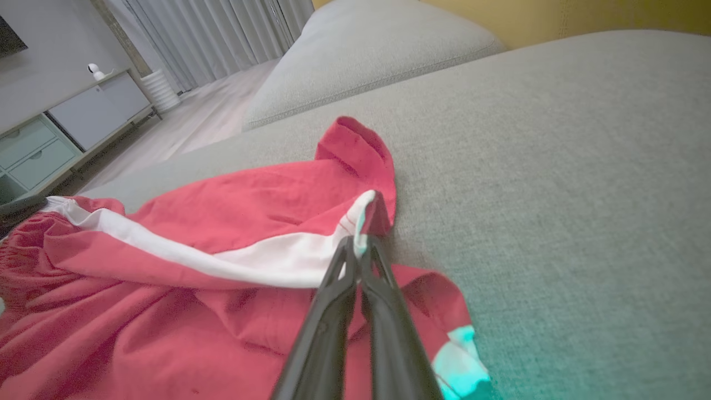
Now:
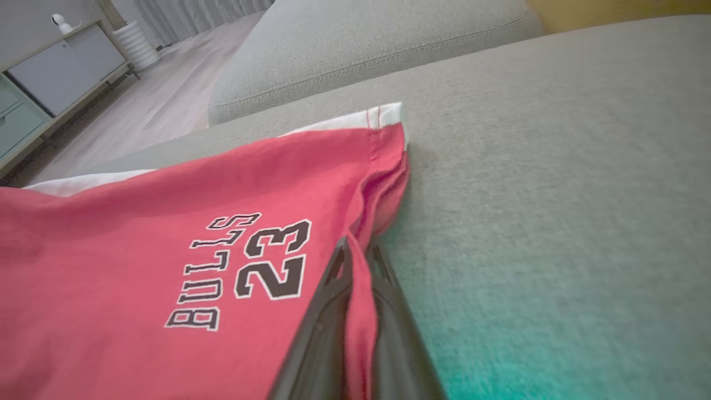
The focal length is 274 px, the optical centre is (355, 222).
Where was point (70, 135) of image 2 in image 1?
[96, 168]
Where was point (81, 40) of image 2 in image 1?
[112, 85]
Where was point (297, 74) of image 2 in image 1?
[315, 95]
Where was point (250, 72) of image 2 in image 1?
[277, 96]
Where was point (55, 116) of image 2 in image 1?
[85, 151]
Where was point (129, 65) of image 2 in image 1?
[152, 108]
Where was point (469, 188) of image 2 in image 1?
[435, 125]
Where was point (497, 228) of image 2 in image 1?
[450, 139]
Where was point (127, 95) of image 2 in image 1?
[151, 133]
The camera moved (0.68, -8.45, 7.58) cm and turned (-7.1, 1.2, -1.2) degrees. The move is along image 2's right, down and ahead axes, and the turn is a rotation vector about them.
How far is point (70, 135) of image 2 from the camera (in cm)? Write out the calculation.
Same point in image 1: (96, 168)
Lens distortion: too large to triangulate
Depth by eye: about 186.7 cm
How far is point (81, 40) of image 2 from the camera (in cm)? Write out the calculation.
Same point in image 1: (112, 85)
Lens distortion: too large to triangulate
Depth by eye: about 187.6 cm
